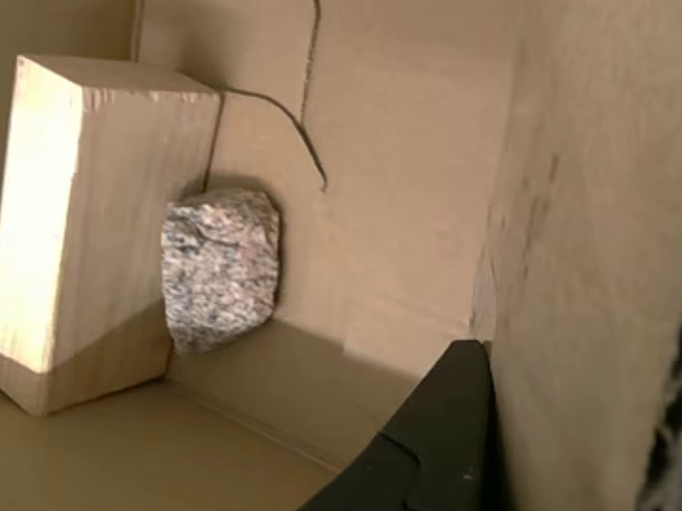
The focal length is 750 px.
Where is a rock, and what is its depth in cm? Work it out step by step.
Pixel: (219, 234)
Opposite edges: (220, 189), (220, 344)
Span in pixels = 344 - 189 = 155 px
Real span ≈ 5.5 cm
Depth = focal length · real span / span in pixels = 750 · 5.5 / 155 = 26.6 cm
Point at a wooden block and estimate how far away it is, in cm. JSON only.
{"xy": [111, 141], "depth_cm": 24.3}
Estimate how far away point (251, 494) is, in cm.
25.3
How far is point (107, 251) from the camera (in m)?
0.260
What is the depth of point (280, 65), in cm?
27.1
